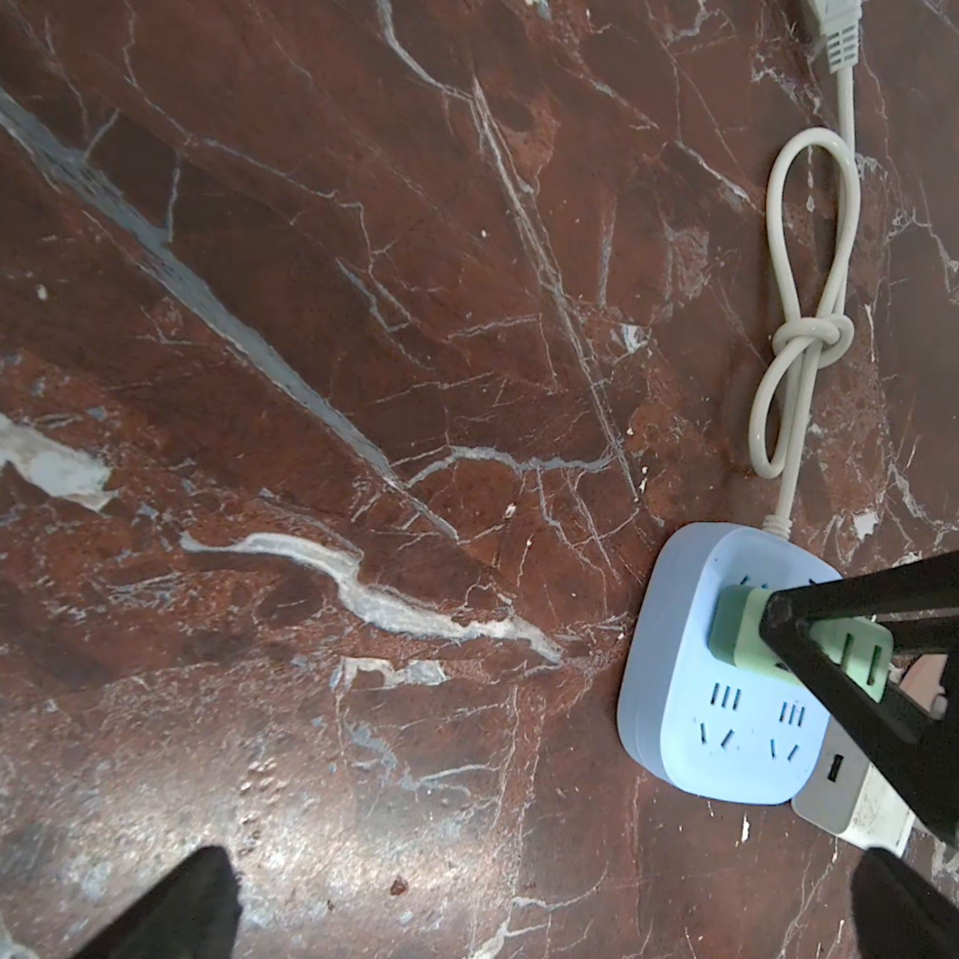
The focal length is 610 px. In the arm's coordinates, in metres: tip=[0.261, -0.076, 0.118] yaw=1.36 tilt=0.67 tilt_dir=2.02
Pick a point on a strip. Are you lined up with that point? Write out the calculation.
Strip: at (712, 741)
Where the gripper would land if lowered straight down: (353, 693)
Offset right in the image ≈ 0.121 m
Offset up in the image ≈ -0.028 m
Image right, in the arm's axes = (cos(yaw), sin(yaw)) = (cos(1.36), sin(1.36)) = (0.209, 0.978)
Image up, in the arm's axes = (-sin(yaw), cos(yaw)) = (-0.978, 0.209)
Move = offset right · image right + offset up · image up = 0.121 · (0.209, 0.978) + (-0.028) · (-0.978, 0.209) = (0.053, 0.112) m
Target = tip + move = (0.261, -0.076) + (0.053, 0.112) = (0.314, 0.036) m
Length of the move = √(0.053² + 0.112²) = 0.124 m
Lined up (within 0.02 m)? 0.124 ≥ 0.02, so no
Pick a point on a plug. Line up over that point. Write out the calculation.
Plug: at (739, 619)
Where the gripper would land if lowered straight down: (353, 693)
Offset right in the image ≈ 0.116 m
Offset up in the image ≈ 0.017 m
Image right, in the arm's axes = (cos(yaw), sin(yaw)) = (cos(1.36), sin(1.36)) = (0.209, 0.978)
Image up, in the arm's axes = (-sin(yaw), cos(yaw)) = (-0.978, 0.209)
Move = offset right · image right + offset up · image up = 0.116 · (0.209, 0.978) + 0.017 · (-0.978, 0.209) = (0.008, 0.117) m
Target = tip + move = (0.261, -0.076) + (0.008, 0.117) = (0.269, 0.041) m
Length of the move = √(0.008² + 0.117²) = 0.117 m
Lined up before moving (within 0.02 m)? 0.117 ≥ 0.02, so no
